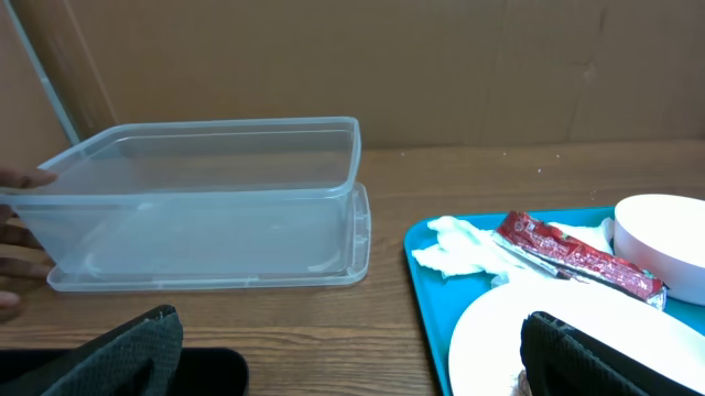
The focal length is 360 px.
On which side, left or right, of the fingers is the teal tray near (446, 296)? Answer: right
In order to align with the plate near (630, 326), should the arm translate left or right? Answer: right
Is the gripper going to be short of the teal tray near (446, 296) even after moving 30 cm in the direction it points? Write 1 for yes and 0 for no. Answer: 0
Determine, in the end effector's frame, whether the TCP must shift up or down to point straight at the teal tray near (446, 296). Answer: down
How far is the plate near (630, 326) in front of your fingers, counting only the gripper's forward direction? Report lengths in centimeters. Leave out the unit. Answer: 12.4
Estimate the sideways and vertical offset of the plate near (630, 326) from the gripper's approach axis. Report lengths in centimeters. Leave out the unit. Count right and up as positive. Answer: (20.5, -12.8)
